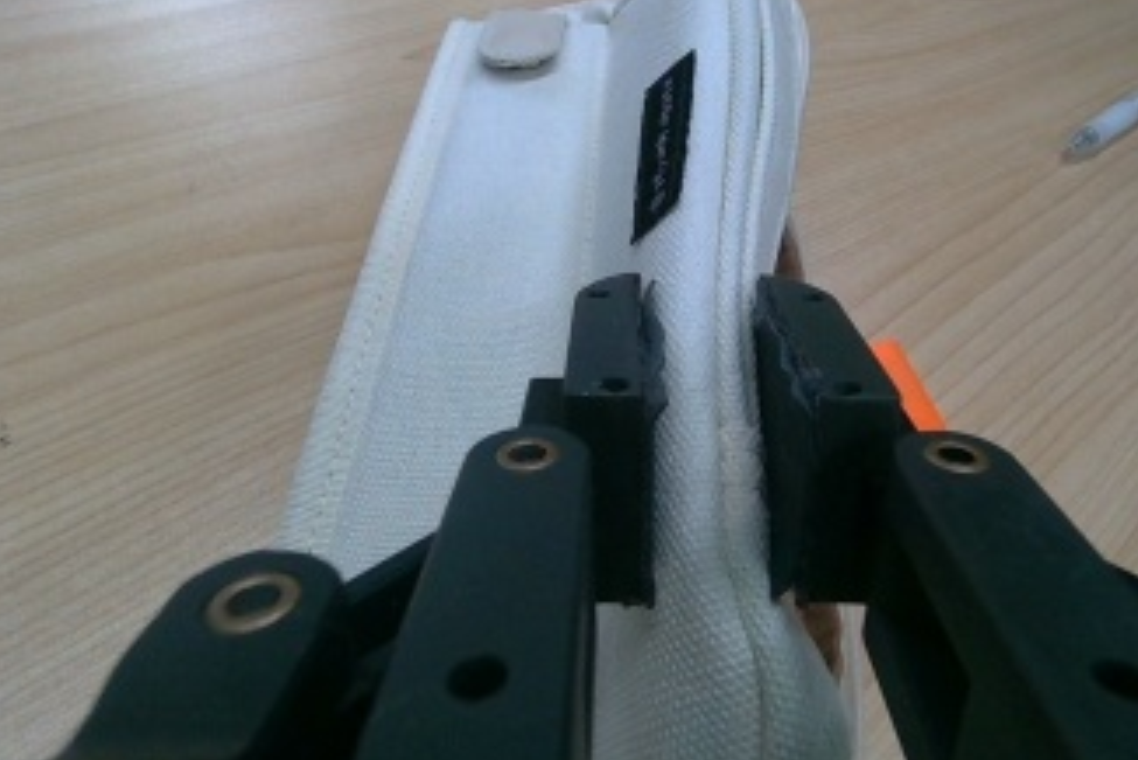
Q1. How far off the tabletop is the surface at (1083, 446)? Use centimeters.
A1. Roughly 0.0 cm

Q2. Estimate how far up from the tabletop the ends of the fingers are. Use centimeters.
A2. Roughly 8.4 cm

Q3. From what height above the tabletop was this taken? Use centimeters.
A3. Roughly 17.3 cm

